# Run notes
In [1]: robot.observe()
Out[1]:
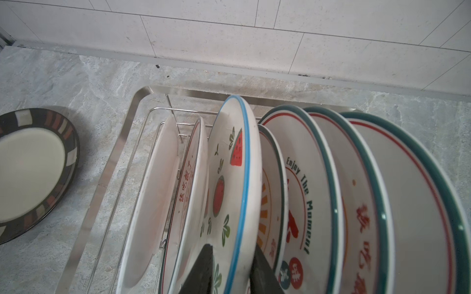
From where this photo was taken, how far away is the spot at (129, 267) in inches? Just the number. 4.0
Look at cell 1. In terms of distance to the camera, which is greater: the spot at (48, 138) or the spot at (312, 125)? spot at (48, 138)
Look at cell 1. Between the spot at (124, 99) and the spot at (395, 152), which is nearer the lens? spot at (395, 152)
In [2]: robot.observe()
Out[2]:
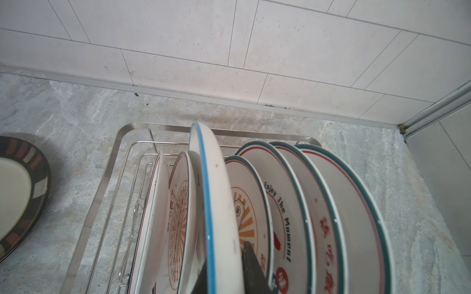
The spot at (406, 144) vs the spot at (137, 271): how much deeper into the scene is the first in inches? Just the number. 14.0
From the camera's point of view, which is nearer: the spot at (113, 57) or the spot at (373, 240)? spot at (373, 240)
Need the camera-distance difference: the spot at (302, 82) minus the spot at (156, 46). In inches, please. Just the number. 2.1
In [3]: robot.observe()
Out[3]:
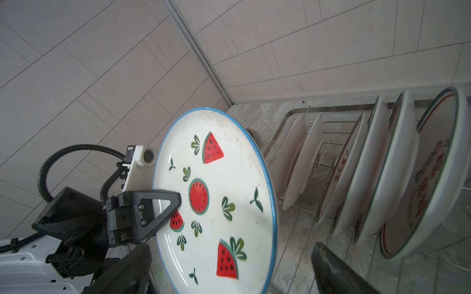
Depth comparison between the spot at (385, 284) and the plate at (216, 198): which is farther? spot at (385, 284)
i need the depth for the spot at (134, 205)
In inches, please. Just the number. 9.4
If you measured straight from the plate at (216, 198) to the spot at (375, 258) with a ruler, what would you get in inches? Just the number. 11.1
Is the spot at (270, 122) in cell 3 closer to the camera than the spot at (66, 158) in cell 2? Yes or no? no
